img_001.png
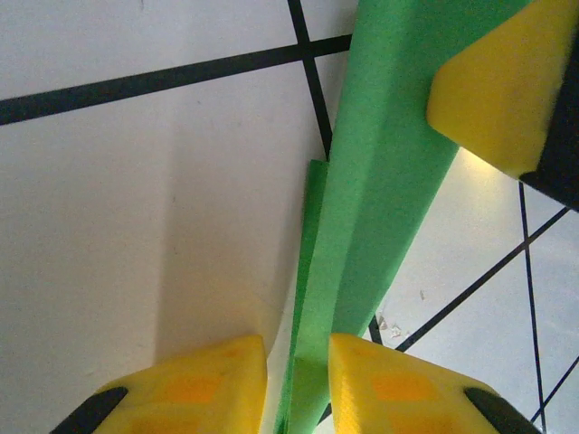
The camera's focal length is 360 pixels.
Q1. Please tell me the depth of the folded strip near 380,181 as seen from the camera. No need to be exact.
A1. 4 inches

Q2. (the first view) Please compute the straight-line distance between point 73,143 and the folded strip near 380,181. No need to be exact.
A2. 3 inches

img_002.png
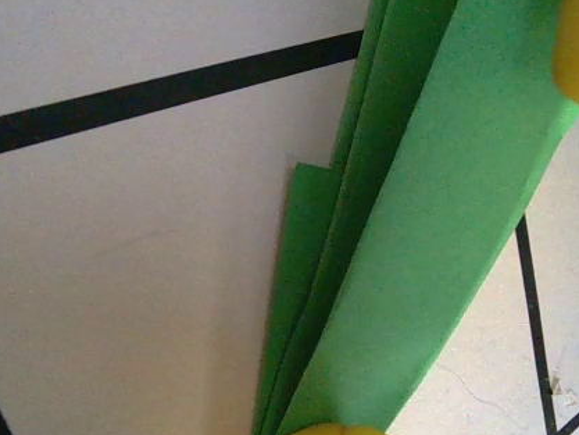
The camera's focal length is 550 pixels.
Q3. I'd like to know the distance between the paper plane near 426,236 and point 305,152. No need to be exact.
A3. 1 inch

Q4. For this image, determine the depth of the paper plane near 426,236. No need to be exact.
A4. 3 inches

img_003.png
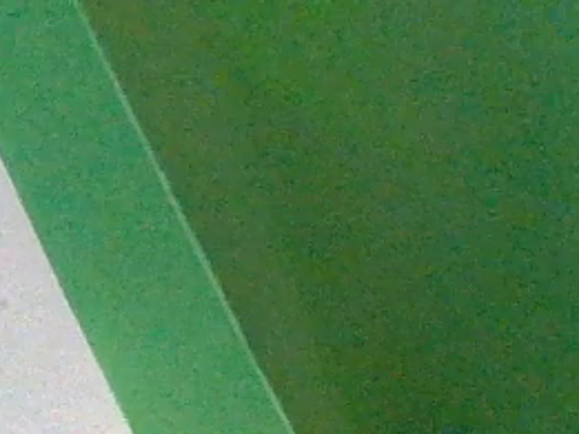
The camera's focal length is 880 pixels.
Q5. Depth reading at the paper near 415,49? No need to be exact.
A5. 4 inches

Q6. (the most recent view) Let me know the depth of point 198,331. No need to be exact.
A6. 4 inches

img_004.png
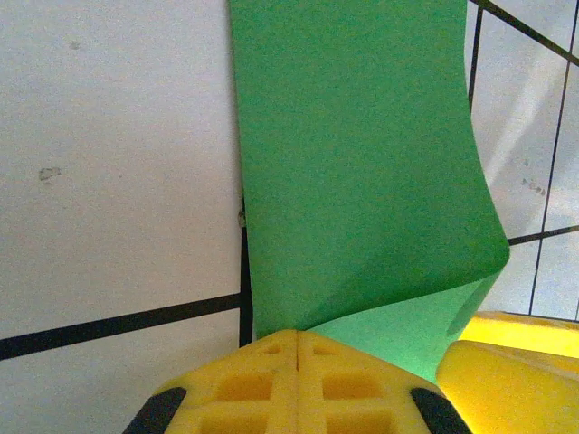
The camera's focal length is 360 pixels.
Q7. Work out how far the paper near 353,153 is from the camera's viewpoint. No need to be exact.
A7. 4 inches

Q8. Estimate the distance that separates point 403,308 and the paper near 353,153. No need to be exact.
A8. 2 inches

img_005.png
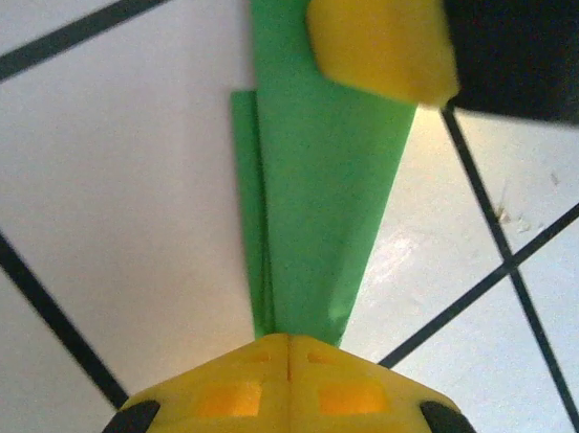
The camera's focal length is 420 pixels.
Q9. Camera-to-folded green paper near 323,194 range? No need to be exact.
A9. 4 inches

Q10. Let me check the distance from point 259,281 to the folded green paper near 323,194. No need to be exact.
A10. 1 inch

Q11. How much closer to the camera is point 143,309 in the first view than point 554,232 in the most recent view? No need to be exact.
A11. 2 inches

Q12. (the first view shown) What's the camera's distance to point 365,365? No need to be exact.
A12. 3 inches

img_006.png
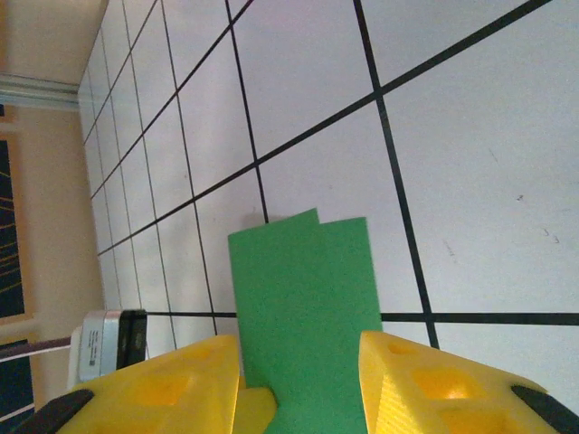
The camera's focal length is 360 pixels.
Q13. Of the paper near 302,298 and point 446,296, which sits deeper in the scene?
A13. The paper near 302,298

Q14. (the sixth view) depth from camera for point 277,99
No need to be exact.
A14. 8 inches

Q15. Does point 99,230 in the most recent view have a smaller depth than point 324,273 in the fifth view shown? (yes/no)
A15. No

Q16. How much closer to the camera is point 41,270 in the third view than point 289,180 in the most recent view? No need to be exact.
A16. 4 inches

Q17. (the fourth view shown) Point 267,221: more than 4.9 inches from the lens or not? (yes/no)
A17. No

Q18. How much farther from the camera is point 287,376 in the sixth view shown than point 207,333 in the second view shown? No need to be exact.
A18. 6 inches

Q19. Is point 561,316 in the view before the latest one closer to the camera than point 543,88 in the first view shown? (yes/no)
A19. No

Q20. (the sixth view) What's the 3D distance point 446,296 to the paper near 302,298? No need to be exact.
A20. 3 inches

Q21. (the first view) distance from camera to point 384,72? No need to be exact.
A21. 4 inches

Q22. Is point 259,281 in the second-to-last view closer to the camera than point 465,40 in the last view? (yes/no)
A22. Yes

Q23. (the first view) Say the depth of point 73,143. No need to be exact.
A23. 3 inches

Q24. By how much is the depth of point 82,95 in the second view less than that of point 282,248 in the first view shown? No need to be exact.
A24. 1 inch

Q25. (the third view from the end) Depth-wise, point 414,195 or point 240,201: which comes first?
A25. Point 240,201

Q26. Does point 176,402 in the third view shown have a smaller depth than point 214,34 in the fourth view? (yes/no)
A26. No

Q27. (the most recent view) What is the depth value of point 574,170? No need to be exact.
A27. 4 inches

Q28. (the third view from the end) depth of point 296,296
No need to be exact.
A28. 4 inches

